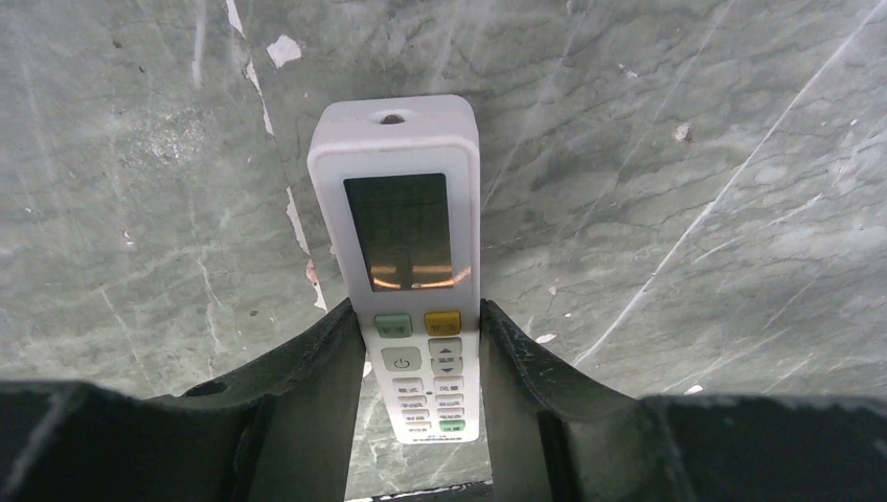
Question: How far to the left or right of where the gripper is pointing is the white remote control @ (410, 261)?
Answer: left 0.2 centimeters

